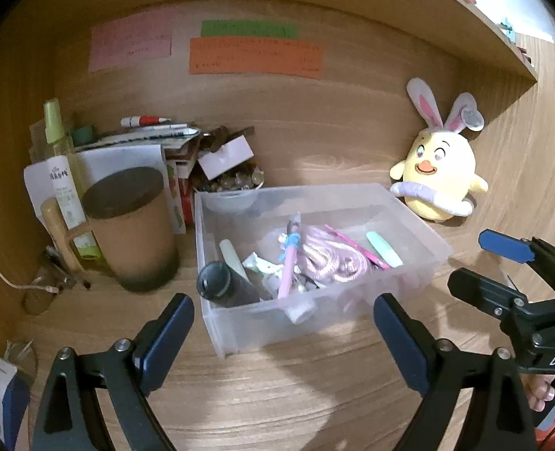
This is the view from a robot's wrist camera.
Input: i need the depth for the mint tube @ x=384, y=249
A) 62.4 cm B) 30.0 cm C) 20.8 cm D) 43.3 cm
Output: B)
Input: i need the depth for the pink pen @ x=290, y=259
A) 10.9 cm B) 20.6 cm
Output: B)
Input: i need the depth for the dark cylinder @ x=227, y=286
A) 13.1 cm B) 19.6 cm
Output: A)
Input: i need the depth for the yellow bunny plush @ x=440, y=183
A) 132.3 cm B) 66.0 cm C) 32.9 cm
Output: C)
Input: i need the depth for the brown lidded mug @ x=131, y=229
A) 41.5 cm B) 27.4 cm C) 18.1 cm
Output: C)
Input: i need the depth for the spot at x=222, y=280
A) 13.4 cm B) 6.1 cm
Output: A)
